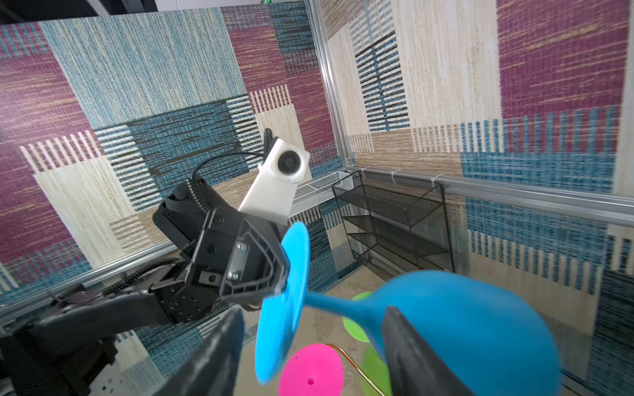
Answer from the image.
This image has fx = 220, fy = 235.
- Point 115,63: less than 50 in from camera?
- Yes
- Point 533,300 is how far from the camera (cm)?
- 48.5 cm
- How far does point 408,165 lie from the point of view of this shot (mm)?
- 643 mm
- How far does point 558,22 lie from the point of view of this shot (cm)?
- 30.8 cm
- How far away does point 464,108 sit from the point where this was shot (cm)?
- 45.6 cm
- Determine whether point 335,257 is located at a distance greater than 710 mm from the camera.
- Yes
